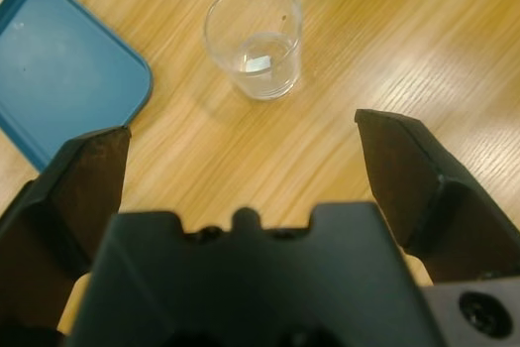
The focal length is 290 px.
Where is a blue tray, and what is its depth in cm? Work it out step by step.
Pixel: (53, 76)
Opposite edges: (5, 131), (99, 22)
Size in the image = √((99 − 5)² + (131 − 22)²) = 144 px
Real size ≈ 17.2 cm
Depth = focal length × real size ÷ size in the image = 290 × 17.2 ÷ 144 = 34.6 cm
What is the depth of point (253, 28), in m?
0.299
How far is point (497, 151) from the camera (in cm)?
24.4
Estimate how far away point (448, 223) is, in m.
0.076
